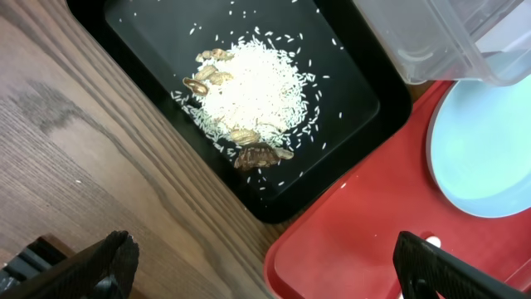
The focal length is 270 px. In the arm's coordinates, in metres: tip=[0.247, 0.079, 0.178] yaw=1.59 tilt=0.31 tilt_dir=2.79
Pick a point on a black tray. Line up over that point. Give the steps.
Black tray: pixel (167, 50)
Where the gripper would land: (244, 156)
Gap right in the image ≈ -0.072 m
Gap up in the image ≈ 0.098 m
Image right, in the arm's axes = (cos(yaw), sin(yaw)) = (cos(1.59), sin(1.59)) = (-0.019, 1.000)
Image up, in the arm's axes = (-sin(yaw), cos(yaw)) = (-1.000, -0.019)
Move = gap right · image right + gap up · image up = -0.072 · (-0.019, 1.000) + 0.098 · (-1.000, -0.019) = (-0.097, -0.074) m
Goal = tip + move = (0.247, 0.079) + (-0.097, -0.074) = (0.150, 0.005) m
Length of the move = √((-0.097)² + (-0.074)²) = 0.122 m
Lined up already (within 0.02 m)? 0.122 ≥ 0.02, so no
